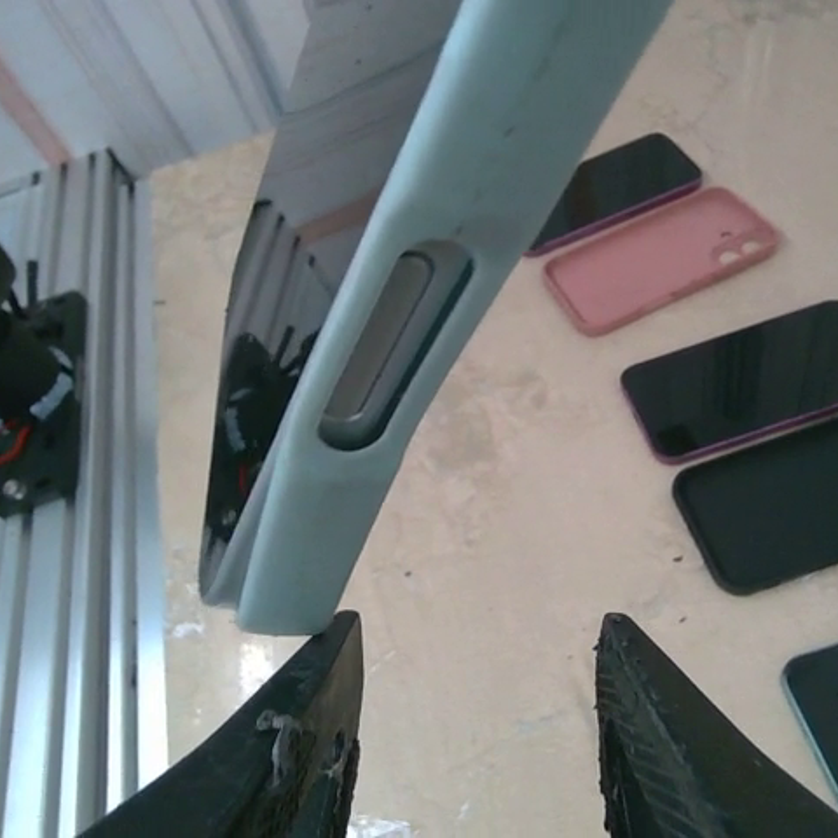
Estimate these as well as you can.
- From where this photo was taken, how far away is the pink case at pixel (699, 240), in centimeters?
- 47.1 cm
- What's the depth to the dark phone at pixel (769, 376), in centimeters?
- 39.9 cm
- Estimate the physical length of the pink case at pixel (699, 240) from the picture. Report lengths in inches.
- 6.0 in
